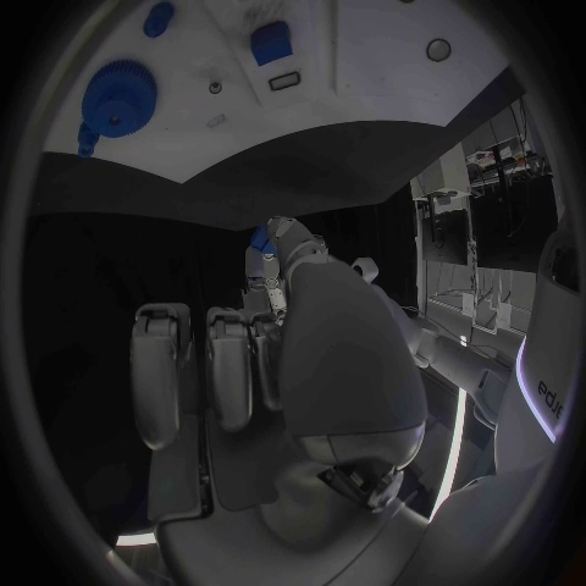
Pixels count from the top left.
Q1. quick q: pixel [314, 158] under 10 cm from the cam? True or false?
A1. False

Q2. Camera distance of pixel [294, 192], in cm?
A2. 34.3 cm

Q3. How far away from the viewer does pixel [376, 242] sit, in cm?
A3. 115.0 cm

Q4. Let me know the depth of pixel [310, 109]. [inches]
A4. 4.7 in

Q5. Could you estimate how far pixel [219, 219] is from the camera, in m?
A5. 0.418 m

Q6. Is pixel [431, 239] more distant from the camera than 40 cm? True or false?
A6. True

